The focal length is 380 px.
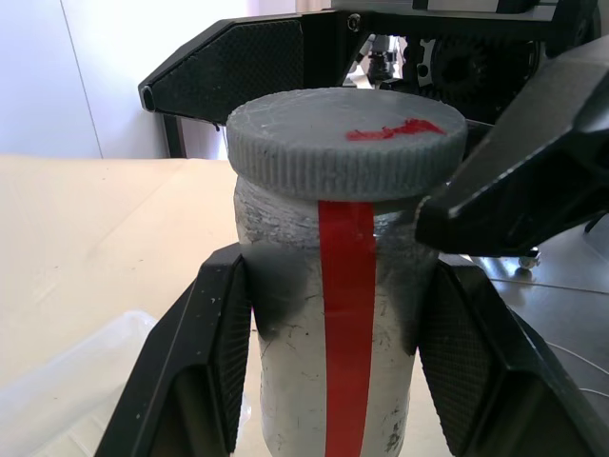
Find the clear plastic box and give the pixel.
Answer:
[77,366]

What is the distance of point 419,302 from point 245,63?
0.077 meters

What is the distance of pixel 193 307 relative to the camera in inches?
2.68

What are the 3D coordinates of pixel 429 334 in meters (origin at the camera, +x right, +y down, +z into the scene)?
(0.028, 0.023, 0.082)

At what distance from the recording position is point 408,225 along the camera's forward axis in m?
0.065

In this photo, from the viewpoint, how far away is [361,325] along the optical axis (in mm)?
73

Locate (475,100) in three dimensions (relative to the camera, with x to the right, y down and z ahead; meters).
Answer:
(0.052, -0.039, 0.112)

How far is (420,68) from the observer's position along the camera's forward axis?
12.0 cm

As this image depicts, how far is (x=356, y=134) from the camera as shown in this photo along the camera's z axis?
0.210 ft

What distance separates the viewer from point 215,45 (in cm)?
9.4

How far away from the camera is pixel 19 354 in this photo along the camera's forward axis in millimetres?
276

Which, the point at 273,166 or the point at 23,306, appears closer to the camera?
the point at 273,166

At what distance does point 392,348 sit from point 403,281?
0.67 inches

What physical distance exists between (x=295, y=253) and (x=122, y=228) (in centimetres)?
45.5

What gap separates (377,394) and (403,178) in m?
0.050

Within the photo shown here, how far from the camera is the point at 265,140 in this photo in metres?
0.062

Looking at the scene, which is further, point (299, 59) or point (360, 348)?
point (299, 59)

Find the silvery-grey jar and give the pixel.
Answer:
(348, 333)

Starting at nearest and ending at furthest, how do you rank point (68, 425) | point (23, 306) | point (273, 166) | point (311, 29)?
point (273, 166), point (311, 29), point (68, 425), point (23, 306)
